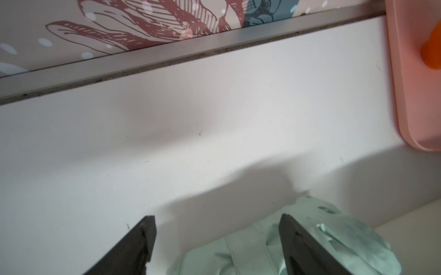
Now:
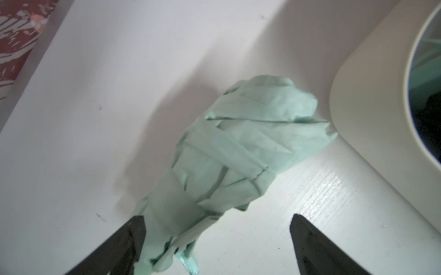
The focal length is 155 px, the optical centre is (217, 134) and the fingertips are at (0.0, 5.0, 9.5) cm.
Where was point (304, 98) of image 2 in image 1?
[394, 260]
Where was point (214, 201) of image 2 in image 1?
out of view
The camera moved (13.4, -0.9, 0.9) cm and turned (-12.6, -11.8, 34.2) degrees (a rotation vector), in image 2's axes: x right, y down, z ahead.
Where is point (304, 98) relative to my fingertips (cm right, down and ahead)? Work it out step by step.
Match in image 1: (394, 260)
Lens distortion: small
Corrected for the turn = (394, 260) rotated by (12.6, 11.8, -34.2) degrees = (517, 91)
Parallax in x = 517 − 304 = 213 px
Pixels from centre = 517 − 217 = 300 px
Depth = (focal length × move right − pixels from centre × move ahead) ÷ parallax = (155 × 13.4 − 300 × 0.9) ÷ 213 = (2077 − 270) ÷ 213 = 1807 ÷ 213 = 8.5 cm
Right of the camera = (x − centre x) × depth ÷ focal length = (304 − 217) × 8.5 ÷ 155 = 4.8 cm
Down from the camera = (y − centre y) × depth ÷ focal length = (98 − 134) × 8.5 ÷ 155 = -2.0 cm
Offset = (right, down, depth) − fingertips = (4.8, -2.0, 8.5) − (0.0, 5.0, 9.5) = (4.8, -7.0, -1.0) cm
Would the fingertips close on that exact spot? no
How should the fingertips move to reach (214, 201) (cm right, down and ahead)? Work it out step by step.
Match in image 1: out of view, so can't triangulate
Estimated depth ≈ 9.8 cm
Right of the camera ≈ -0.2 cm
Down from the camera ≈ 4.0 cm
Offset = (right, down, depth) − fingertips = (-0.2, 4.0, 9.8) − (0.0, 5.0, 9.5) = (-0.2, -1.0, 0.3) cm
Would the fingertips close on that exact spot? maybe
